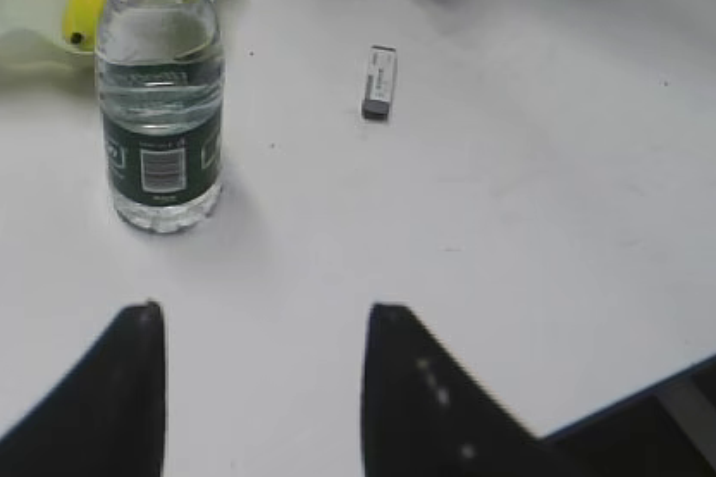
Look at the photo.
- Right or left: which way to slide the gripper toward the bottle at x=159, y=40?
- left
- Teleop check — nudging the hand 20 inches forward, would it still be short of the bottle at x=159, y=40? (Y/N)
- N
